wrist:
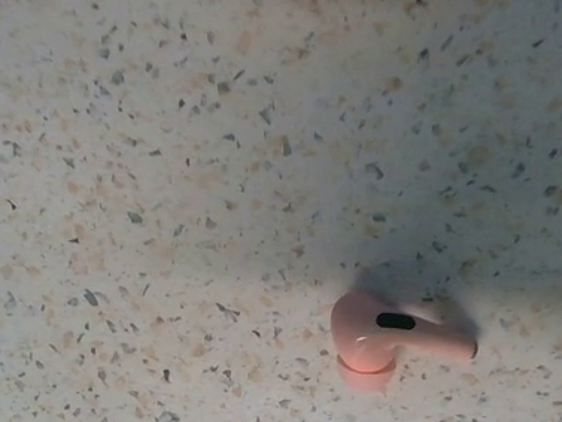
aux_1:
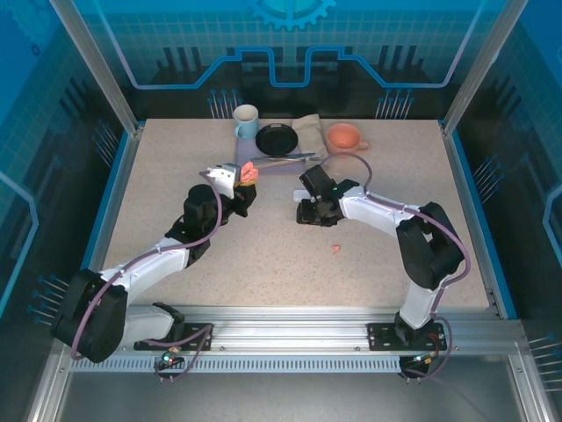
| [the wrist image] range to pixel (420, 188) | 5.1 inches |
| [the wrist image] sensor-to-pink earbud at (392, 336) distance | 4.9 inches |
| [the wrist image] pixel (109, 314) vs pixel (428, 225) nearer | Pixel (428, 225) |
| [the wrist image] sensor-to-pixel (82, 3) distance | 6.1 inches |
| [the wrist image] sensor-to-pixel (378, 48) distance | 5.2 inches |
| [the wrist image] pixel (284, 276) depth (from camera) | 5.6 inches |
